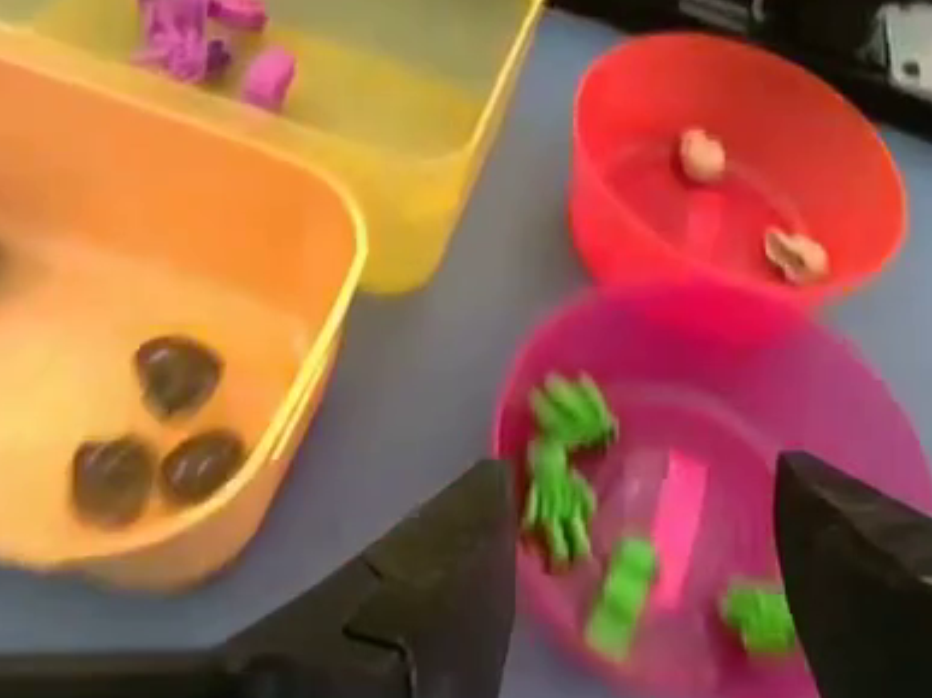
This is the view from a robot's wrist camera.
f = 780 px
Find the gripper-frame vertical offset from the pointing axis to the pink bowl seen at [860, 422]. Down: 1.5 inches
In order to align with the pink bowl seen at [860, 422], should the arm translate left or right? Right
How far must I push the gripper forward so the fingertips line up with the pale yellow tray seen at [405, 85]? 8.9 inches
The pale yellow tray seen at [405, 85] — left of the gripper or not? Yes
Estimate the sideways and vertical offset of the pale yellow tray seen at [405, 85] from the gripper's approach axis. Left: 2.9 inches, up: 2.1 inches
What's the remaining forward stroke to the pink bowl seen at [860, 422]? 4.3 inches
